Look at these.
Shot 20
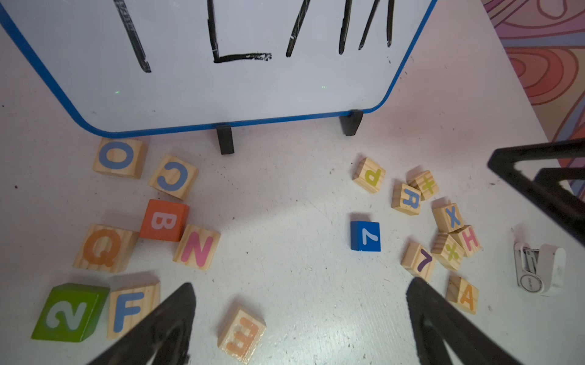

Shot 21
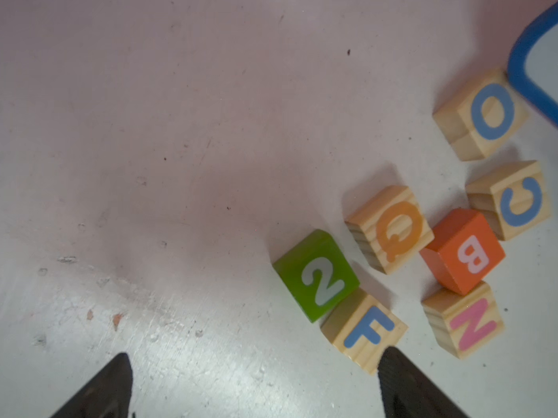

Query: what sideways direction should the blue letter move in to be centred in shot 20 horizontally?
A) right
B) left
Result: A
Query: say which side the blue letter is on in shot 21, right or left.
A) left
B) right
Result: B
